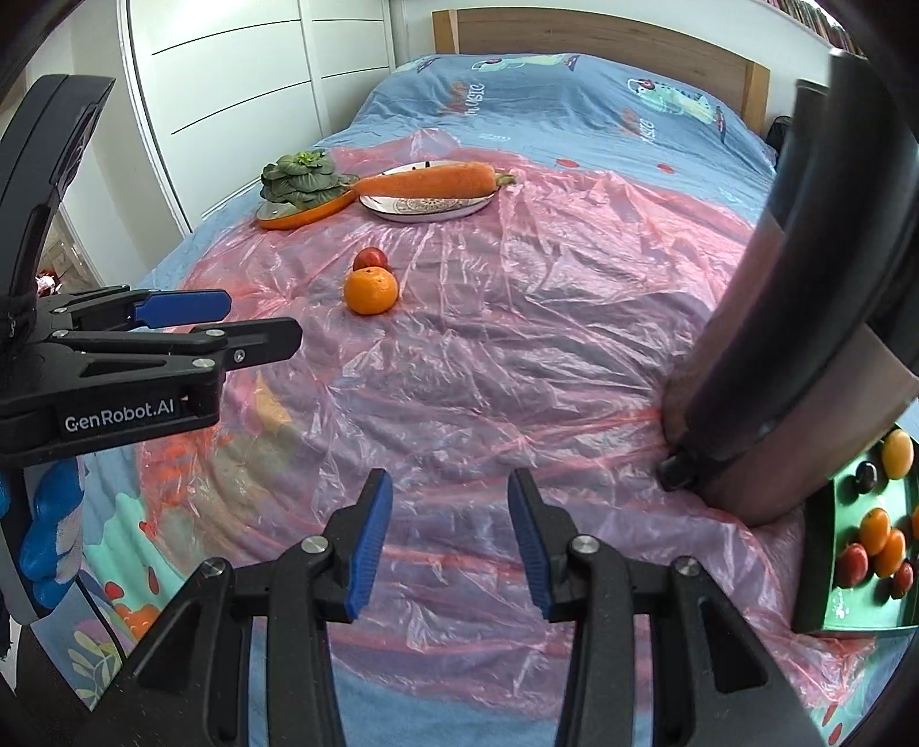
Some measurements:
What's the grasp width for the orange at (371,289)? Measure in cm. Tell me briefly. From the image, the width of the orange at (371,289) is estimated at 4.7 cm.
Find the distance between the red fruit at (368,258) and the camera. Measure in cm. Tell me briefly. The depth of the red fruit at (368,258) is 30.6 cm.
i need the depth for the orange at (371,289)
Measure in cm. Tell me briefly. Along the camera's viewing axis, the orange at (371,289) is 27.6 cm out.
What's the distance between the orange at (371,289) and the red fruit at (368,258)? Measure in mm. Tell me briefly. As the crow flies, the orange at (371,289) to the red fruit at (368,258) is 51 mm.
